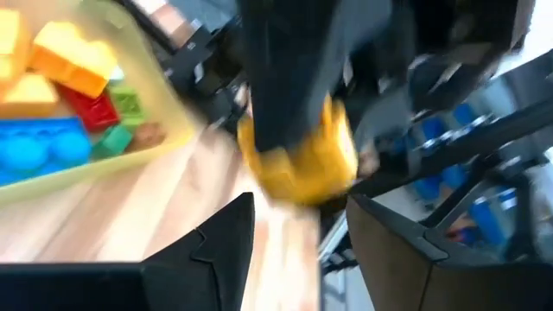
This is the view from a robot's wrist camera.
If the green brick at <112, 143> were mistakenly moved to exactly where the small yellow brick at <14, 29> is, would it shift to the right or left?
left
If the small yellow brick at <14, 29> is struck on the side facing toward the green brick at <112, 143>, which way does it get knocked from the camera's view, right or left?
left
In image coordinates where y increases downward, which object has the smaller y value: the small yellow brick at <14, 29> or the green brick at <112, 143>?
the small yellow brick
